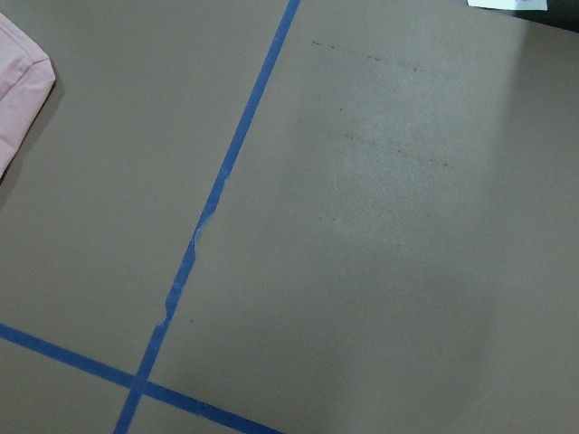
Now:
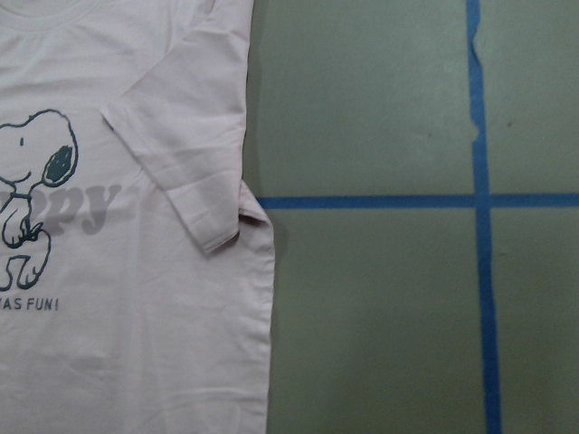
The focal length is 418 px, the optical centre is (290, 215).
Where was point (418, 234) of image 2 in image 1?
[75, 396]
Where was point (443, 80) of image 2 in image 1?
[159, 258]
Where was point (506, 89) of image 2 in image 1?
[203, 288]
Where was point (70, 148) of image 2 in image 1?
out of view
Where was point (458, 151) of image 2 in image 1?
[141, 330]
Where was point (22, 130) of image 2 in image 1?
out of view
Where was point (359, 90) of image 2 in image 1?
[89, 238]
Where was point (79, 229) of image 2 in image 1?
out of view
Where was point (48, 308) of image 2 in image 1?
out of view
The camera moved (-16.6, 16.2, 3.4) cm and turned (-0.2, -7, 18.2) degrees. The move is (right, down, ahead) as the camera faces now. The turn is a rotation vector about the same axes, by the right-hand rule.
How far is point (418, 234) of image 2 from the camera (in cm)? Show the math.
Same point in image 1: (75, 396)
Lens distortion: small
With the camera's turn undone = (75, 396) rotated by (0.2, 7, -18.2) degrees = (198, 434)
Parallax in x = 198 − 418 = -220 px
Pixels from centre = 198 − 290 = -92 px
Depth = (focal length × move right − pixels from centre × move ahead) / parallax = (418 × (-16.6) − (-92) × 3.4) / (-220) = (-6938.8 − (-312.8)) / (-220) = -6626 / (-220) = 30.1 cm
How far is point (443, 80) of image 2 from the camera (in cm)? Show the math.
Same point in image 1: (159, 258)
Lens distortion: small
With the camera's turn undone = (159, 258) rotated by (0.2, 7, -18.2) degrees = (231, 285)
Parallax in x = 231 − 443 = -212 px
Pixels from centre = 231 − 290 = -59 px
Depth = (focal length × move right − pixels from centre × move ahead) / parallax = (418 × (-16.6) − (-59) × 3.4) / (-212) = (-6938.8 − (-200.6)) / (-212) = -6738.2 / (-212) = 31.8 cm
